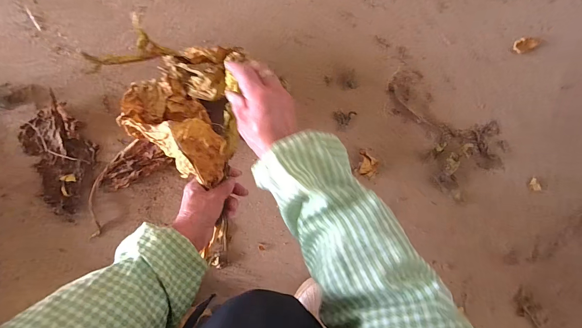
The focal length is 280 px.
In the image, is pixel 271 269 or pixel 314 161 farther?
pixel 271 269

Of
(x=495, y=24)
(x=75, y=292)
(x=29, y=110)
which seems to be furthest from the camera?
(x=495, y=24)

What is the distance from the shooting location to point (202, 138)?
382 mm

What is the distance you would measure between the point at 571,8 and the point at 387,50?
0.378m

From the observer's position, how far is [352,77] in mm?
493

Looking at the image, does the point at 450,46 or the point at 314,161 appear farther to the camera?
the point at 450,46

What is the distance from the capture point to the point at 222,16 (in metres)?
0.473

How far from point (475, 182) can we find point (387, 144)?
0.625 feet

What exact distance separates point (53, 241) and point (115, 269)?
31.0 cm

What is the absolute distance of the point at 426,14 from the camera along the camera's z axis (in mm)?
503

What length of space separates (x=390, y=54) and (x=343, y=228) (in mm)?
369

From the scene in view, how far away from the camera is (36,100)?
0.458 metres

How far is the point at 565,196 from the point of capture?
0.576m

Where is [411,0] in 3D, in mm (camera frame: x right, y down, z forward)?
(211, -287, 501)

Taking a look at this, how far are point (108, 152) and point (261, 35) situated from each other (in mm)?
320

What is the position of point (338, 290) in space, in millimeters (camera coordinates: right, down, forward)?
(43, 113, 256)

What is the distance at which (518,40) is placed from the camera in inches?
20.60

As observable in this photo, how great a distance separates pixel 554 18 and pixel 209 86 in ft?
2.134

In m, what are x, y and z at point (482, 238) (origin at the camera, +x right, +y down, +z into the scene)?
(0.381, 0.147, 0.566)

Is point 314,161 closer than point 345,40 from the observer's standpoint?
Yes

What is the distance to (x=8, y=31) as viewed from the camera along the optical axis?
44.4 centimetres

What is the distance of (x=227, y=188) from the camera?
1.330 ft

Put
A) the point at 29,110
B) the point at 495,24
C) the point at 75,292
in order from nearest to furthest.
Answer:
1. the point at 75,292
2. the point at 29,110
3. the point at 495,24
